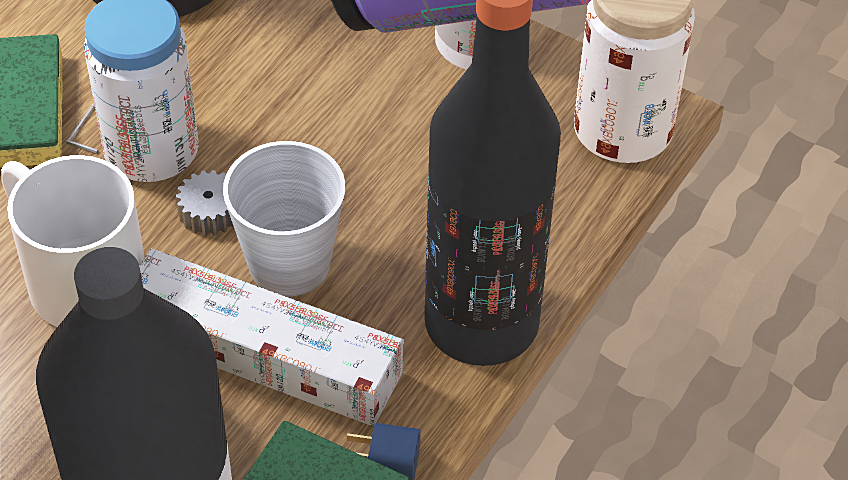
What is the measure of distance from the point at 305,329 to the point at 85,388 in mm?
302

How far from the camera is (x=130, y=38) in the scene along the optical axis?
3.862ft

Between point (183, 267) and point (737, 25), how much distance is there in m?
1.648

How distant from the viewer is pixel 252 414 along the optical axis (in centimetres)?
115.4

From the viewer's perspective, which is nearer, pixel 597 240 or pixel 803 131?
pixel 597 240

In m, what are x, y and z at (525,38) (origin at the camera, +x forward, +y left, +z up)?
(0.984, -0.055, 0.109)

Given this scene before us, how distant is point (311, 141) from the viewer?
4.248ft

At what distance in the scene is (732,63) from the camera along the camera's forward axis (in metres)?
2.621

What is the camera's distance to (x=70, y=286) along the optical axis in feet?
3.777

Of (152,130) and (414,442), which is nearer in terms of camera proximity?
(414,442)

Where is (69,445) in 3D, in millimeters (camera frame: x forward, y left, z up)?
(883, 172, -99)

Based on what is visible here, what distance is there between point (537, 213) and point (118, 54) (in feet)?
0.978

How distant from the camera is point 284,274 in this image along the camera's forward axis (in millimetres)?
1185

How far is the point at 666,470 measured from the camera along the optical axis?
2.203 meters

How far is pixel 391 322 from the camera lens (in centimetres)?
119.9

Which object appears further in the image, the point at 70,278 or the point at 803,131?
the point at 803,131

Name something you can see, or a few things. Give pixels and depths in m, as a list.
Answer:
- charger (392,447): 1.110 m
- hex key (76,131): 1.294 m

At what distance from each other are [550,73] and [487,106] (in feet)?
1.104
